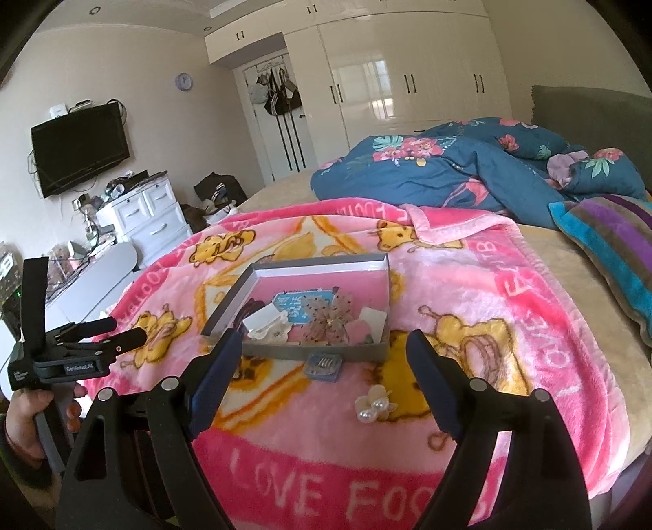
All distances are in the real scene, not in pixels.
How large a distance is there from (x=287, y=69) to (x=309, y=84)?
2.621 ft

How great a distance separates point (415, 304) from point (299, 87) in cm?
275.7

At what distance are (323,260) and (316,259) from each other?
1.5cm

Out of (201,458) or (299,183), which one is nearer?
(201,458)

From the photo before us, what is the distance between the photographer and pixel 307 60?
6.562ft

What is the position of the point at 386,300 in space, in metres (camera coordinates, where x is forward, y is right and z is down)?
(0.411, 0.104, 0.055)

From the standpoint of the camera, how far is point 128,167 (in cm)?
136.0

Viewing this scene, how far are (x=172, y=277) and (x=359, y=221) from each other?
557 millimetres

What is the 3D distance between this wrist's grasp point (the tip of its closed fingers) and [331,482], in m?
0.19

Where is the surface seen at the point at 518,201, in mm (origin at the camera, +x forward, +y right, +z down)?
(493, 510, -175)

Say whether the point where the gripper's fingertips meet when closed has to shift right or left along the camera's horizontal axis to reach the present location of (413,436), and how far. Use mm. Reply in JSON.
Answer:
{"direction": "right", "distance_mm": 93}

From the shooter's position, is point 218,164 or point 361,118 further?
point 218,164

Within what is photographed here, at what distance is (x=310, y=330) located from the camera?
14.21 inches

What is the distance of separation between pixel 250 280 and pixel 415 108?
101.21 inches

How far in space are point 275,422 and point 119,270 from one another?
1348 mm

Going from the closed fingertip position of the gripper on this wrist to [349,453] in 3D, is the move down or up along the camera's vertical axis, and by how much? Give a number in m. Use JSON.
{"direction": "down", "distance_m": 0.159}

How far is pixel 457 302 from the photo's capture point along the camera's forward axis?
35.9cm

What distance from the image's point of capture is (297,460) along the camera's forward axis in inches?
8.29

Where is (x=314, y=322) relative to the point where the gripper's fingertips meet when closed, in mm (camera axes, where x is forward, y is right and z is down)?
(241, -16, 45)

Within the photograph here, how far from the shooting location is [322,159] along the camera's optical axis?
8.691 feet

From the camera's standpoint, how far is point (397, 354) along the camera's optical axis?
0.32 metres

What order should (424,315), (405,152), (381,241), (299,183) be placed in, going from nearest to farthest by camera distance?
(424,315) < (381,241) < (405,152) < (299,183)

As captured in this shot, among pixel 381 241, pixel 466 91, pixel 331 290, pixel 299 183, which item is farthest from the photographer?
pixel 466 91

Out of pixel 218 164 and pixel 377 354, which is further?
pixel 218 164

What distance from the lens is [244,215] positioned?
90.8 cm

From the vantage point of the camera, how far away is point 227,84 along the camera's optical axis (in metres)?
2.49

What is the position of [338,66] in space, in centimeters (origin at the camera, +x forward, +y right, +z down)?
(200.2, 14.6, -212.4)
